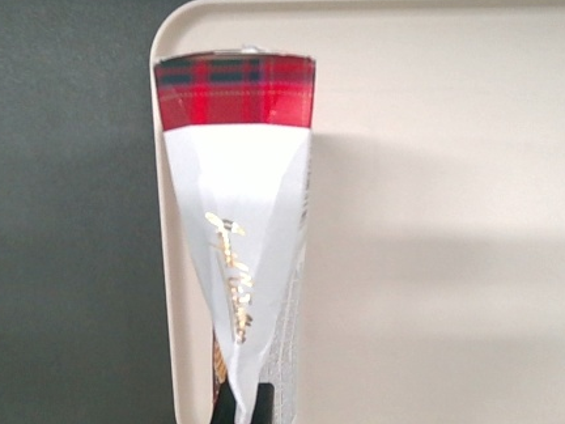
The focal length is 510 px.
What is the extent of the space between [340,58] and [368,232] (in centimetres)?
9.8

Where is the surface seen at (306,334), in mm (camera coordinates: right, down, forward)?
(14, 72, 296)

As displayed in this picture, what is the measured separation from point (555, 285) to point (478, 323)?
0.051 meters

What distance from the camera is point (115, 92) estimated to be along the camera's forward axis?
0.923ft

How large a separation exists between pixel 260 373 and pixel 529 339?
9.05 inches

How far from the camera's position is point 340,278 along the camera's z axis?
29.4cm

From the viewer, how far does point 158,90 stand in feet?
0.477

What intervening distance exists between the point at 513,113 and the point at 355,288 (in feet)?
0.439

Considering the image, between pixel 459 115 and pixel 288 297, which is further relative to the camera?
pixel 459 115

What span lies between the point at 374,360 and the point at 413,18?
19.5 cm

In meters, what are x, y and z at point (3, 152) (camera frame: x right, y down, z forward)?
(-0.155, -0.033, 0.281)

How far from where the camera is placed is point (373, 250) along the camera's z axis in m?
0.294

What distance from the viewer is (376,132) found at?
287 millimetres

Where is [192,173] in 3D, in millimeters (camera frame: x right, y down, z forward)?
(-25, -10, 140)

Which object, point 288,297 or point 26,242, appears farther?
point 26,242

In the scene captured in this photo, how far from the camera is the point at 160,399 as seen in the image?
0.300m

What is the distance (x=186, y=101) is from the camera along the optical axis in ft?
0.467

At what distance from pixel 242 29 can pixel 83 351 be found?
20.5 cm

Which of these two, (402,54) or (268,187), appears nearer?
(268,187)

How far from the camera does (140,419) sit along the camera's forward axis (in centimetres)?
30.1

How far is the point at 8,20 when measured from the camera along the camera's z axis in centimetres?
27.5
